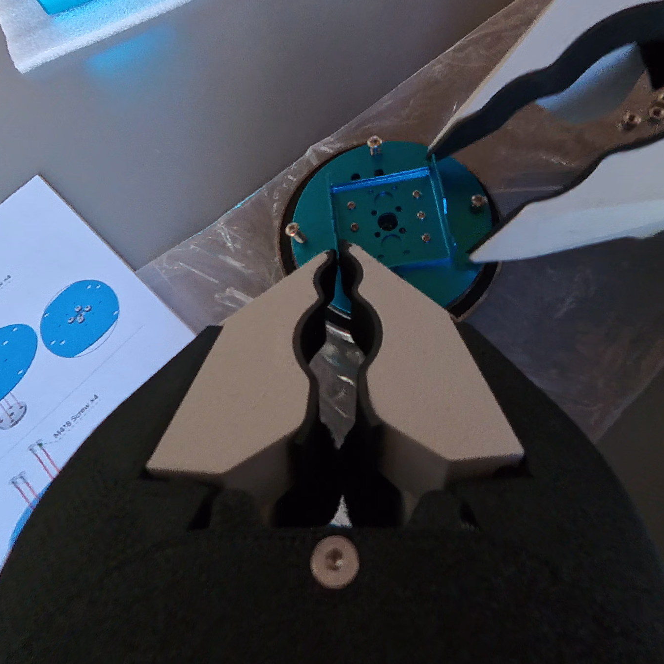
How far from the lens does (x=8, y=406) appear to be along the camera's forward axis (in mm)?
175

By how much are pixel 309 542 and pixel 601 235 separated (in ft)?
0.375

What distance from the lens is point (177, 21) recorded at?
0.225 m

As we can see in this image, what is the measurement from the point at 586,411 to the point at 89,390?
0.653ft

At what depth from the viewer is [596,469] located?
66 mm

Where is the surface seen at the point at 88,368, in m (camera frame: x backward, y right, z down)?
(-0.176, -0.104, 0.013)

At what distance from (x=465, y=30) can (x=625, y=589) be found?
254 mm

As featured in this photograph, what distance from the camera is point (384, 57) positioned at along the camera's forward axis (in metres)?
0.202

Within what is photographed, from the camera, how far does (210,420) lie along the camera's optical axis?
0.248 ft

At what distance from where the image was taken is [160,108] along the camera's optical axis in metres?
0.210

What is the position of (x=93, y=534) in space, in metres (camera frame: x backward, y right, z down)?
(-0.061, -0.034, 0.028)

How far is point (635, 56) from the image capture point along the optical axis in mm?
120

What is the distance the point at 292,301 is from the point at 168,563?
0.063 metres

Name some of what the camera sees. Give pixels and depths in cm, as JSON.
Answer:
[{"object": "square blue bracket", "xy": [387, 219], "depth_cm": 15.7}, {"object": "grey table", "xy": [188, 101], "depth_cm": 20.9}]

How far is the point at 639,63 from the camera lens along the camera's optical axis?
0.124 metres
